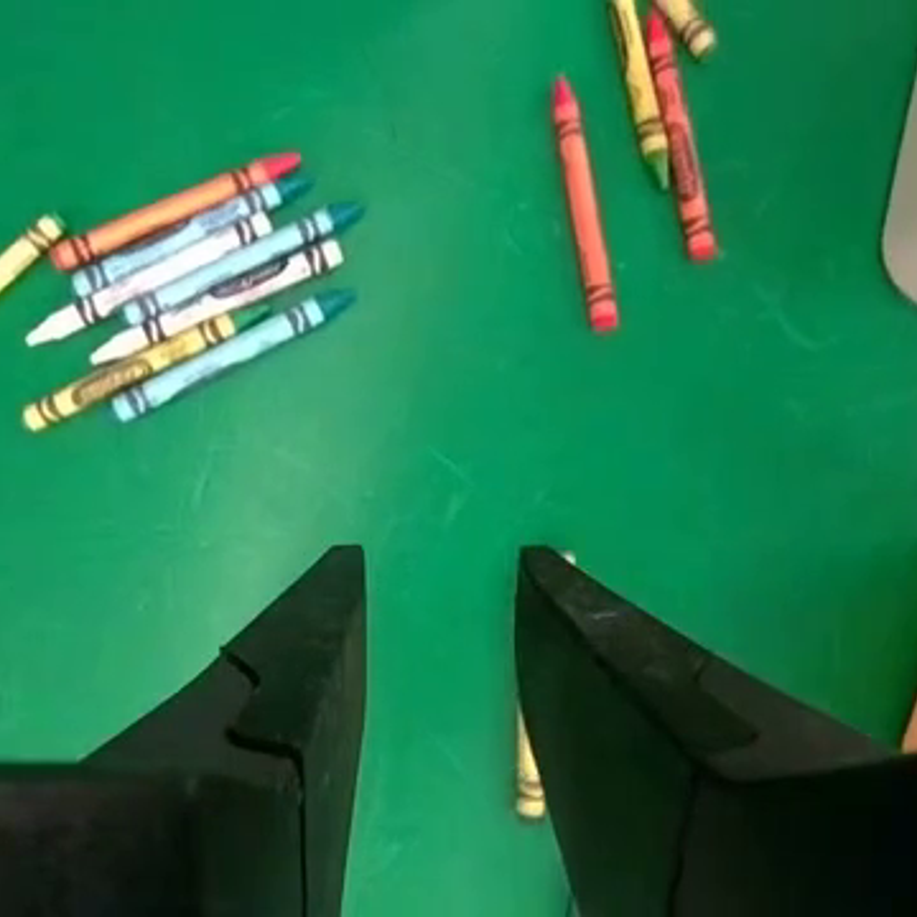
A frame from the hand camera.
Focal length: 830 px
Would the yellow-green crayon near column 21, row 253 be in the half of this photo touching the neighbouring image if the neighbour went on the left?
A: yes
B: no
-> A
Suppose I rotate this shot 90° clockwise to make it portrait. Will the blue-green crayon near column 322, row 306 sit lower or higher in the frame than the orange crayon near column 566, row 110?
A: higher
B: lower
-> A
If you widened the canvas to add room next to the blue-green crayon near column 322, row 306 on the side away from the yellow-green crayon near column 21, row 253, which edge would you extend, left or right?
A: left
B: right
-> B
